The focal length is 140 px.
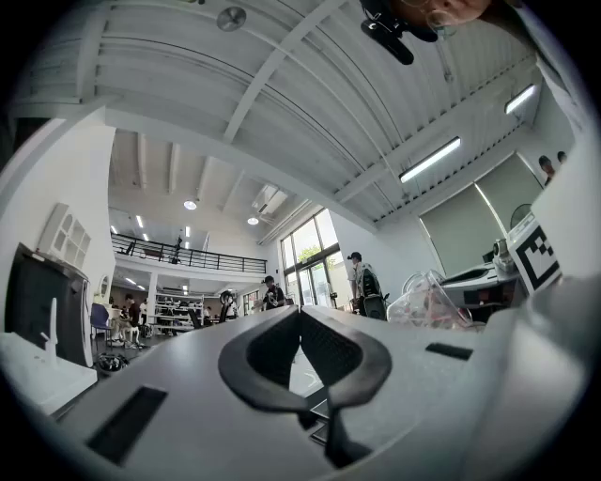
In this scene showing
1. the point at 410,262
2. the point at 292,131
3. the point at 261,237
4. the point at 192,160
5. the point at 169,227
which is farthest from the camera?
the point at 261,237

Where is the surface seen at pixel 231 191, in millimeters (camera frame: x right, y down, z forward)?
(-3133, -2155, 5963)

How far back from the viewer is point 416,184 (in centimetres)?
251.1

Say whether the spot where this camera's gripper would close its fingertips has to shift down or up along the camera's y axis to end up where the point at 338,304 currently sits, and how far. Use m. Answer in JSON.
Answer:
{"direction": "down", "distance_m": 2.220}

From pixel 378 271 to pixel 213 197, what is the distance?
7.422 meters

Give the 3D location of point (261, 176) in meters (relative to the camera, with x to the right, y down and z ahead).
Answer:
(-0.467, -0.761, 1.624)

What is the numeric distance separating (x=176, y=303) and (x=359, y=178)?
7.470 meters

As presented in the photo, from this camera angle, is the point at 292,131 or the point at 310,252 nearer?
the point at 292,131

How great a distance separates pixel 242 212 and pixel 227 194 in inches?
53.38

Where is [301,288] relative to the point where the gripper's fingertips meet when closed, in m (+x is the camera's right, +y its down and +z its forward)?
(0.097, 2.218, 5.942)

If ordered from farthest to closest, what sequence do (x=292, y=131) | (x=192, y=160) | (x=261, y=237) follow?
(x=261, y=237), (x=192, y=160), (x=292, y=131)

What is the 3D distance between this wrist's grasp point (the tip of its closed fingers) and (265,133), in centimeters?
182.3

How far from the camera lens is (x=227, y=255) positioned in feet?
21.865

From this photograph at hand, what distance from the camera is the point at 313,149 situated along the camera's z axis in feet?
5.477

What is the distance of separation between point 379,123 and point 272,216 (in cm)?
651.8

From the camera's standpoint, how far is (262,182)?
5.877 m

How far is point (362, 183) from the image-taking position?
2.101 meters

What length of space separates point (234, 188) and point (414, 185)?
255.22 inches

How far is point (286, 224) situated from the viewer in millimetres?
7074

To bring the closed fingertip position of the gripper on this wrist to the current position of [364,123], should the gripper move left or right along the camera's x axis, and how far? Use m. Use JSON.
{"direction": "right", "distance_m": 0.801}

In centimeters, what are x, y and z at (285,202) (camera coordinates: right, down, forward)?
(-71.6, -174.9, 680.5)

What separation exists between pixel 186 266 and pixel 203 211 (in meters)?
2.899

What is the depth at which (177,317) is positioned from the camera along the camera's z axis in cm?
439.0

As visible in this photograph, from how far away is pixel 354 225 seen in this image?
167.97 inches

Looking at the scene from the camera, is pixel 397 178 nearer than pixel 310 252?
Yes

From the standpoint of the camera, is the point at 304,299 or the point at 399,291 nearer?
the point at 399,291

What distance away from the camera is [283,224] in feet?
22.791
